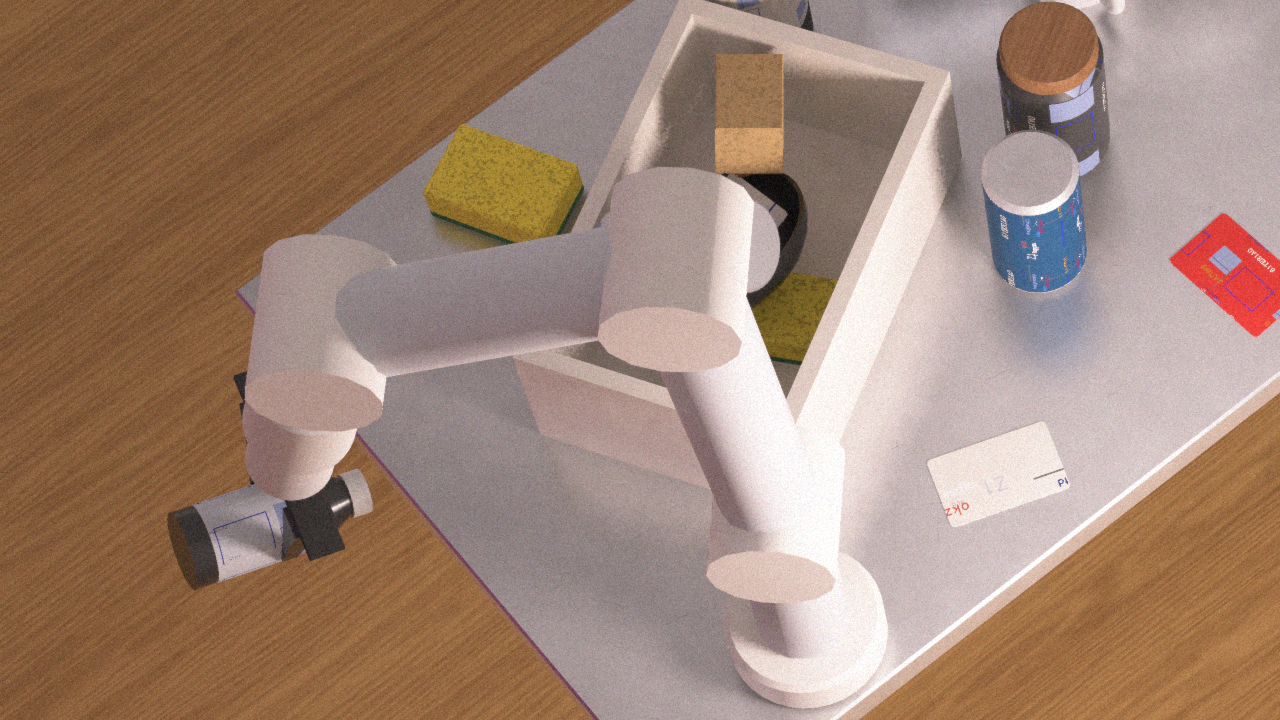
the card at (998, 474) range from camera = 2.96 m
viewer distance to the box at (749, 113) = 2.97 m
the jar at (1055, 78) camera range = 2.94 m
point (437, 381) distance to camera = 3.06 m
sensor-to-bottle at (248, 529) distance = 2.80 m
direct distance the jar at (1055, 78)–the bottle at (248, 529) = 0.63 m
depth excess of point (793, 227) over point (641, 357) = 0.53 m
